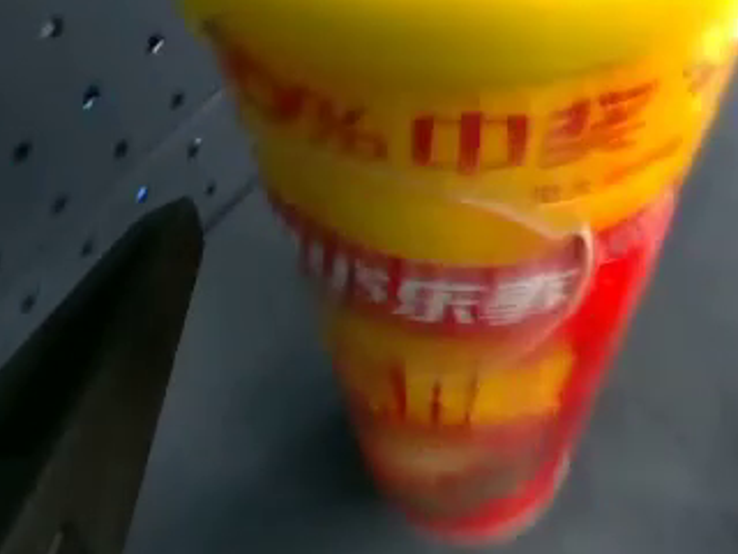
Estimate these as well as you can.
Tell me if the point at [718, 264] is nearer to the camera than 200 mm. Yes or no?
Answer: No.
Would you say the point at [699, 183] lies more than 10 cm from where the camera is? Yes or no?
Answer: Yes.
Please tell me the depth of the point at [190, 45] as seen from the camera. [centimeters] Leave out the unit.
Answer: 27.0
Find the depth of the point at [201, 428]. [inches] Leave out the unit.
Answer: 10.6
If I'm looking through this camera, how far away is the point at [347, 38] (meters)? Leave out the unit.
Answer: 0.063
